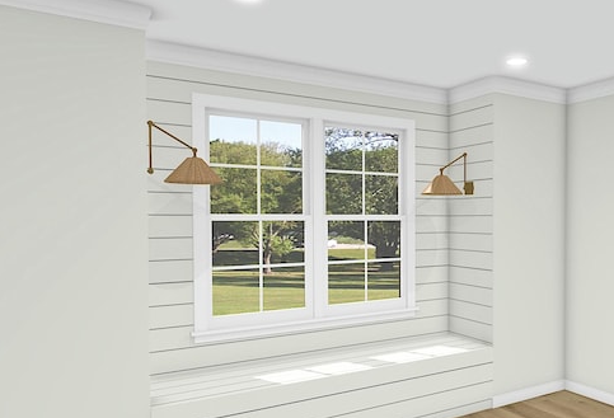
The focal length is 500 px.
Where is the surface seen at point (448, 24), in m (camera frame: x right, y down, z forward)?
(0.83, -1.07, 2.89)

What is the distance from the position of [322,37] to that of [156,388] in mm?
2373

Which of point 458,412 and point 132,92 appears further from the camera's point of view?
point 458,412

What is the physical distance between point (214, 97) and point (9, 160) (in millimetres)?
1351

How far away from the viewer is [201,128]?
340 centimetres

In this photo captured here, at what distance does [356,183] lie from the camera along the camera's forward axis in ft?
30.9

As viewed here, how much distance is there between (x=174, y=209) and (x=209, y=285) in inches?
21.9

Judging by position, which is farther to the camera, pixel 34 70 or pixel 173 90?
pixel 173 90

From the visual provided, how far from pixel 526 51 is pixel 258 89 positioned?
73.4 inches

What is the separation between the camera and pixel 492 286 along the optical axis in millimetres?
3913

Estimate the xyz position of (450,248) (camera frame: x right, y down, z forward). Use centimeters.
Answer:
(130, 36, 438)

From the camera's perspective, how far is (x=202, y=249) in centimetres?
336

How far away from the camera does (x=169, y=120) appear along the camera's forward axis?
3.32 metres

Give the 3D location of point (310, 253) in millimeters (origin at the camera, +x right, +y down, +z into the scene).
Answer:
(33, 343, 3787)

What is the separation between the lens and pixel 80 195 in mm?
2575

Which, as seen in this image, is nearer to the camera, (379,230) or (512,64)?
(512,64)

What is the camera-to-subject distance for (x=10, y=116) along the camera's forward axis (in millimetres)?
2462

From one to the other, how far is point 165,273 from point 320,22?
6.01 feet

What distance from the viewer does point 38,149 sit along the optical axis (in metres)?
2.50

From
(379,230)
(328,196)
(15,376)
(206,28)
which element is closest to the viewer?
(15,376)

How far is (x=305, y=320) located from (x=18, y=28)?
2489 mm

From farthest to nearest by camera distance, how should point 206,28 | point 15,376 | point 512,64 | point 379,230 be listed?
point 379,230, point 512,64, point 206,28, point 15,376

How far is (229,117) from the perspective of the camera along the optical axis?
11.9 feet
